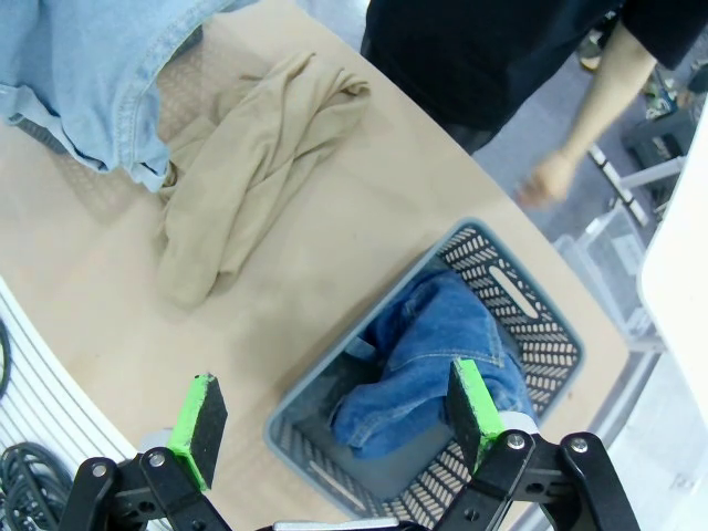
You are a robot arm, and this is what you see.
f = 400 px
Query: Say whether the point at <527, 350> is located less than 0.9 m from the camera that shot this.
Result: Yes.
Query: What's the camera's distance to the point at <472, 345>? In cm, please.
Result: Somewhere near 35.3 cm.
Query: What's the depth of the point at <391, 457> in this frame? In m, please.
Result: 0.472 m.
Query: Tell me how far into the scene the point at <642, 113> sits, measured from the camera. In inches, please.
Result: The point at <642, 113> sits about 72.6 in away.
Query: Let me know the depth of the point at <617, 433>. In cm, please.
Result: Roughly 149.9 cm.
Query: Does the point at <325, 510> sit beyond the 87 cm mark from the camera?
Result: No.
